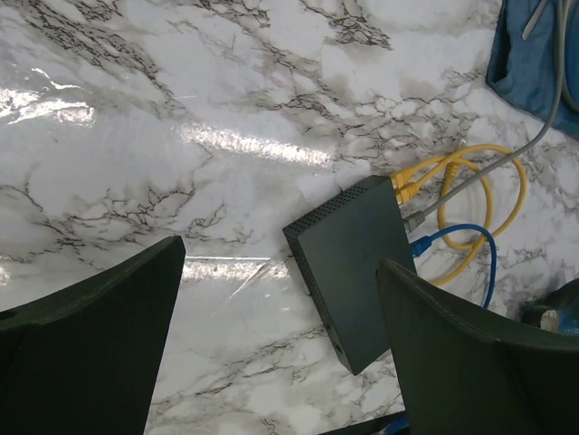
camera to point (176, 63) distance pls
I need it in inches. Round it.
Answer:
around 9 in
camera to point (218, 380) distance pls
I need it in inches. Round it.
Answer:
around 11 in
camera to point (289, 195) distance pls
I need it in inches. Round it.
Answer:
around 11 in
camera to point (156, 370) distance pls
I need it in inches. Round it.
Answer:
around 5 in
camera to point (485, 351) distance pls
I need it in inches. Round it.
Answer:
around 3 in
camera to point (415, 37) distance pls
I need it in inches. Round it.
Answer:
around 13 in
